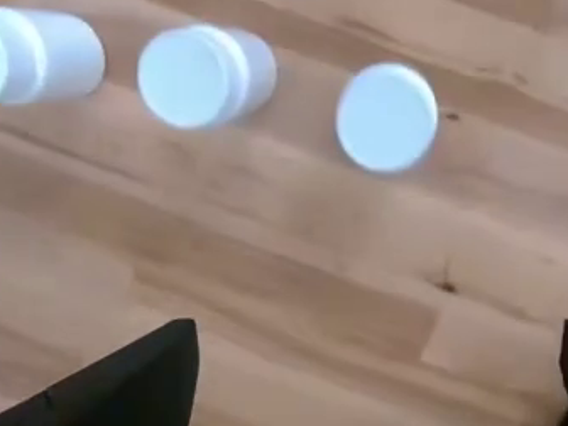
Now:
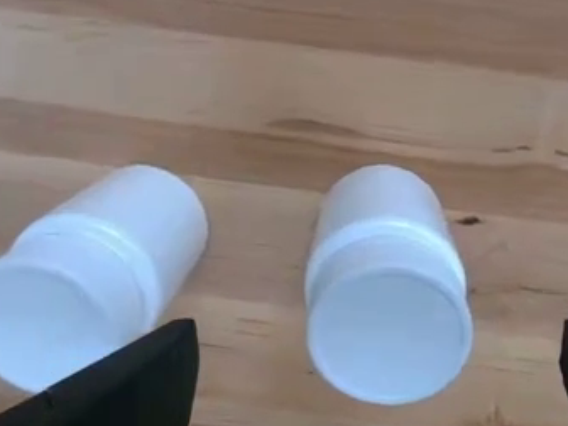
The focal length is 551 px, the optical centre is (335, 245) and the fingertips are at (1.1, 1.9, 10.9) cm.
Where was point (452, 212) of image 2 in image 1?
[440, 107]
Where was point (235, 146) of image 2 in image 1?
[307, 30]
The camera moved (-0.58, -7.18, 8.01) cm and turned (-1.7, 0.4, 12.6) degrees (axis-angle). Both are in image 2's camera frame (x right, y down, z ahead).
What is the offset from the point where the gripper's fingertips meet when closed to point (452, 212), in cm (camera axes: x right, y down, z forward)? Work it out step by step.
In image 1: (440, 107)
Lens distortion: small
With the camera's turn undone = (440, 107) rotated by (1.7, -0.4, -12.6) degrees = (402, 70)
Shift in y = 70 - 212 = -142 px
Pixels from centre = 70 - 245 = -175 px
Depth = (focal length × move down - pixels from centre × move ahead) / shift = (551 × (-7.18) - (-175) × 8.01) / (-142) = (-3956.18 - (-1401.75)) / (-142) = -2554.43 / (-142) = 18.0 cm
Right of the camera = (x - centre x) × depth / focal length = (452 - 335) × 18.0 / 551 = 3.8 cm
Down from the camera = (y - centre y) × depth / focal length = (212 - 245) × 18.0 / 551 = -1.1 cm
Offset = (right, down, depth) - fingertips = (3.8, -1.1, 18.0) - (1.1, 1.9, 10.9) = (2.7, -3.0, 7.1) cm
Would the fingertips close on that exact spot? no
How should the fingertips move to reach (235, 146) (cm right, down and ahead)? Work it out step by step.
In image 1: (307, 30)
Lens distortion: small
With the camera's turn undone = (307, 30) rotated by (1.7, -0.4, -12.6) degrees = (254, 23)
Shift in y = 23 - 146 = -123 px
Pixels from centre = 23 - 245 = -222 px
Depth = (focal length × move down - pixels from centre × move ahead) / shift = (551 × (-7.18) - (-222) × 8.01) / (-123) = (-3956.18 - (-1778.22)) / (-123) = -2177.96 / (-123) = 17.7 cm
Right of the camera = (x - centre x) × depth / focal length = (235 - 335) × 17.7 / 551 = -3.2 cm
Down from the camera = (y - centre y) × depth / focal length = (146 - 245) × 17.7 / 551 = -3.2 cm
Offset = (right, down, depth) - fingertips = (-3.2, -3.2, 17.7) - (1.1, 1.9, 10.9) = (-4.3, -5.1, 6.8) cm
Would the fingertips close on that exact spot? no
